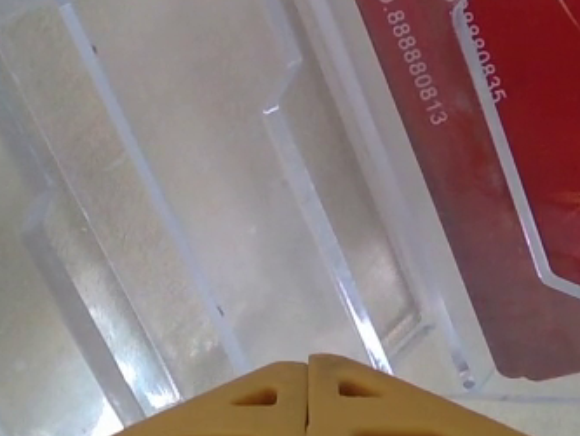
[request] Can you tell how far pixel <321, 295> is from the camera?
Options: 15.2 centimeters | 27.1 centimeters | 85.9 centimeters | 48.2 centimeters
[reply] 15.2 centimeters
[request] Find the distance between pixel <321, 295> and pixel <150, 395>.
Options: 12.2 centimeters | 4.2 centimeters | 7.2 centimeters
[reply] 4.2 centimeters
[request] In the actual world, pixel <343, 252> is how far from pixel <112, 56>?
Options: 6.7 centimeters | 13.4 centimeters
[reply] 6.7 centimeters
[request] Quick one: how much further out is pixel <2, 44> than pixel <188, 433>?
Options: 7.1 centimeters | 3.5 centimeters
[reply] 3.5 centimeters
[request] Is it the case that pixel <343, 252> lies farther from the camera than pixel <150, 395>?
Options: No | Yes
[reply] Yes
